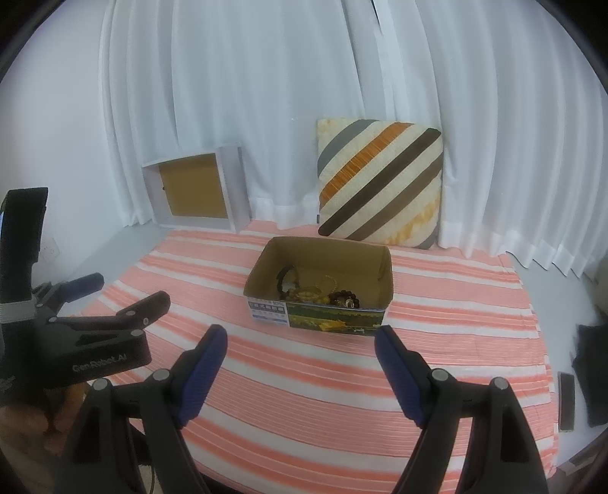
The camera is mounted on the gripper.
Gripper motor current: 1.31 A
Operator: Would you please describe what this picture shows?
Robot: An open cardboard box holding a few ring-shaped items sits on a pink and white striped cloth, with gripper fingers in the foreground and a striped cushion, a box lid-like tray and white curtains behind.
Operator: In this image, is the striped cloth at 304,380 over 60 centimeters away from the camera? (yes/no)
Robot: no
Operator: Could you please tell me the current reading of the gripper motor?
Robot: The gripper motor current is 1.31 A.
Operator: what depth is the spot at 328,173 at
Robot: around 64.9 centimeters
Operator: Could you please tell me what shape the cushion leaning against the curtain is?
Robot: Roughly square
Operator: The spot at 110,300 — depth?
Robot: around 56.3 centimeters
